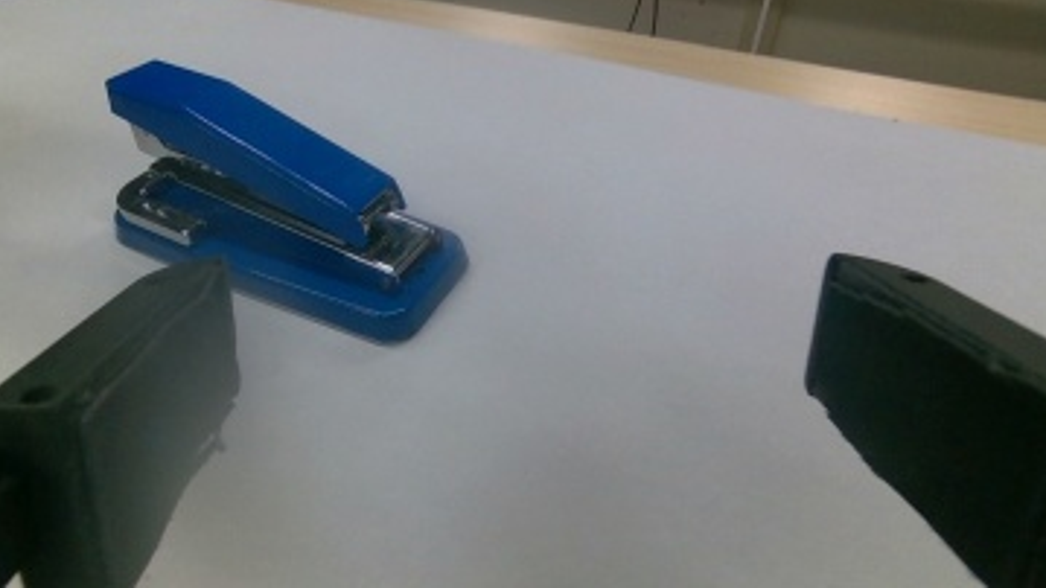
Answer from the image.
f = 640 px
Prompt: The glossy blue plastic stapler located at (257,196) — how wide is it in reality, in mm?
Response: 58 millimeters

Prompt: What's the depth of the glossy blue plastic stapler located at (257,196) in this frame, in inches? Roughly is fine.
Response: 9 inches

